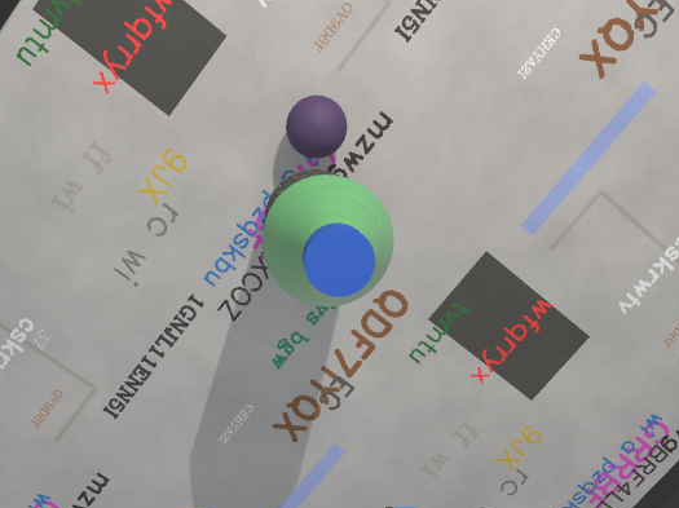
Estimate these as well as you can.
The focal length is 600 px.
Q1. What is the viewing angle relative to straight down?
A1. 11°

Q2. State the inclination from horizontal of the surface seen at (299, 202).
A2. 60°

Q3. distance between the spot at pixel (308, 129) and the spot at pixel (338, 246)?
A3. 5.8 inches

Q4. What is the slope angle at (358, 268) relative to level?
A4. 0°

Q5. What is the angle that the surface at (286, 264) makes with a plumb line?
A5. 30°

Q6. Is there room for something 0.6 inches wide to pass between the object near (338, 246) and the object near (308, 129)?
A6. no

